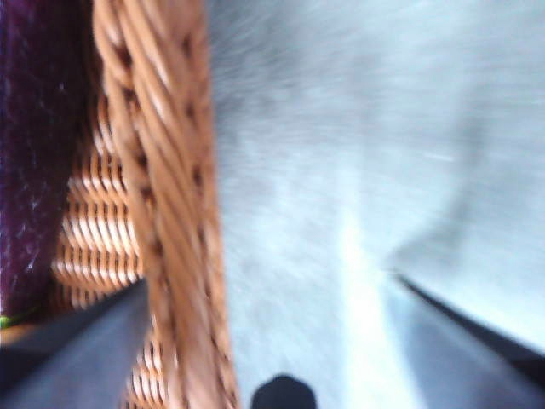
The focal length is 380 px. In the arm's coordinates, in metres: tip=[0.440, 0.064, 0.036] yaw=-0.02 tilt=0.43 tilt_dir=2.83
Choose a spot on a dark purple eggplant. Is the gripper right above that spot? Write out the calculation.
Dark purple eggplant: at (43, 78)
Going straight down, the gripper lands at: (296, 260)
Offset right in the image ≈ -0.083 m
Offset up in the image ≈ 0.066 m
Image right, in the arm's axes = (cos(yaw), sin(yaw)) = (cos(-0.02), sin(-0.02)) = (1.000, -0.020)
Image up, in the arm's axes = (-sin(yaw), cos(yaw)) = (0.020, 1.000)
Move = offset right × image right + offset up × image up = -0.083 × (1.000, -0.020) + 0.066 × (0.020, 1.000) = (-0.082, 0.068) m
Goal = tip + move = (0.440, 0.064) + (-0.082, 0.068) = (0.358, 0.132) m
Distance to move = √((-0.082)² + 0.068²) = 0.107 m
Lined up (within 0.02 m)? 0.107 ≥ 0.02, so no
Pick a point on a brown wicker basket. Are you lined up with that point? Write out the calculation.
Brown wicker basket: at (140, 217)
Going straight down, the gripper lands at: (296, 260)
Offset right in the image ≈ -0.031 m
Offset up in the image ≈ 0.026 m
Image right, in the arm's axes = (cos(yaw), sin(yaw)) = (cos(-0.02), sin(-0.02)) = (1.000, -0.020)
Image up, in the arm's axes = (-sin(yaw), cos(yaw)) = (0.020, 1.000)
Move = offset right × image right + offset up × image up = -0.031 × (1.000, -0.020) + 0.026 × (0.020, 1.000) = (-0.030, 0.027) m
Goal = tip + move = (0.440, 0.064) + (-0.030, 0.027) = (0.410, 0.091) m
Distance to move = √((-0.030)² + 0.027²) = 0.040 m
Lined up (within 0.02 m)? 0.040 ≥ 0.02, so no
